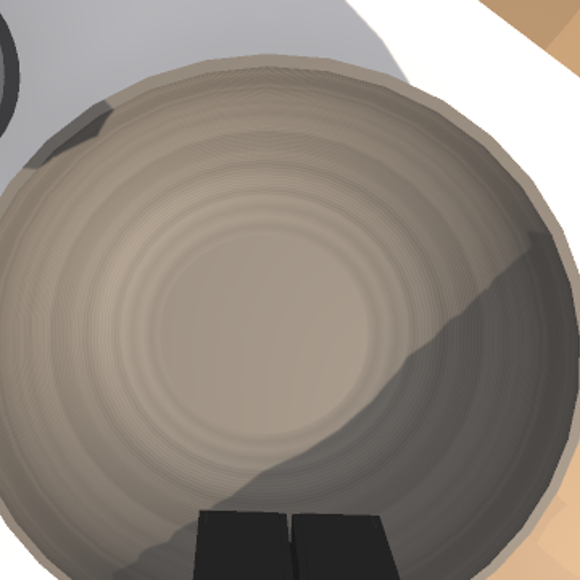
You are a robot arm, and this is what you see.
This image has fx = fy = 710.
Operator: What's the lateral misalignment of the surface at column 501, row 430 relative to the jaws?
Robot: right 3 in
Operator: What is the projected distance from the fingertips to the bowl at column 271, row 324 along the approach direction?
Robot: approximately 5 in
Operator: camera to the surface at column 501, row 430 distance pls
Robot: approximately 9 in
